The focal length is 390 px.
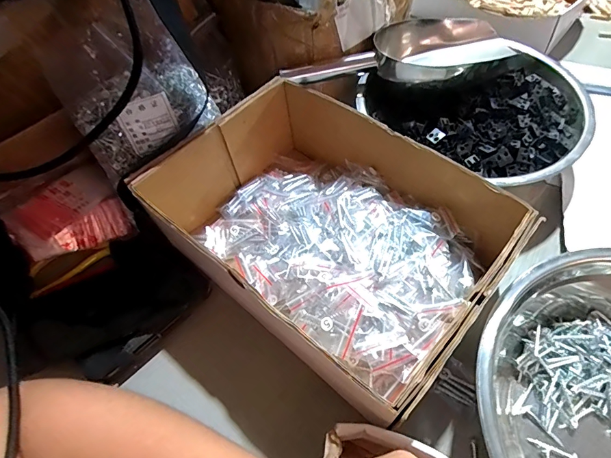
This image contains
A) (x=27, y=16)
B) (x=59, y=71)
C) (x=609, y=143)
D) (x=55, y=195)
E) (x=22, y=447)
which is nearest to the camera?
(x=22, y=447)

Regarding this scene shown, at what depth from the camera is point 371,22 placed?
42.7 centimetres

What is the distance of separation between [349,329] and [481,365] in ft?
0.319

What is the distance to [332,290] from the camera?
0.314 m

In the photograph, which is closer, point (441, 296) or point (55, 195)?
point (441, 296)

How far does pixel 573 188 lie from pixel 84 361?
512 mm

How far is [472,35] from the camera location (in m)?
0.452

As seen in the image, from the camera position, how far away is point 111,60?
31.5 cm

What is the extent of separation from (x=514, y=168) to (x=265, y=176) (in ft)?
0.857

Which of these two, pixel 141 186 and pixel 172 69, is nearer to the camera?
pixel 141 186

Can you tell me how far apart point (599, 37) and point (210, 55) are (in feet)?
1.899

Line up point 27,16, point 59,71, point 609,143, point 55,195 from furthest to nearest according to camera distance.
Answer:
point 609,143 → point 55,195 → point 59,71 → point 27,16

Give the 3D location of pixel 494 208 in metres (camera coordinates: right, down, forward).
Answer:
(0.163, -0.017, 0.321)

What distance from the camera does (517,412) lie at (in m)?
0.304

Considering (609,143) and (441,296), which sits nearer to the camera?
(441,296)

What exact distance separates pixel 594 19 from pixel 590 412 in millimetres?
606

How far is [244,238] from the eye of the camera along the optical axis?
40.2 cm

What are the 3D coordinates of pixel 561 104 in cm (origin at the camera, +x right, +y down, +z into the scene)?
(28.8, -14.0, 41.4)

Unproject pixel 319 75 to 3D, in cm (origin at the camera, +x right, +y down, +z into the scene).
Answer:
(1.6, -17.4, 43.7)

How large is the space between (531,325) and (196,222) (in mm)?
341

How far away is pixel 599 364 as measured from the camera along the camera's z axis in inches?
11.92

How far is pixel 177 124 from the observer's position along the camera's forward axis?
0.367m

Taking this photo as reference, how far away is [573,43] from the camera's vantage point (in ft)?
1.849
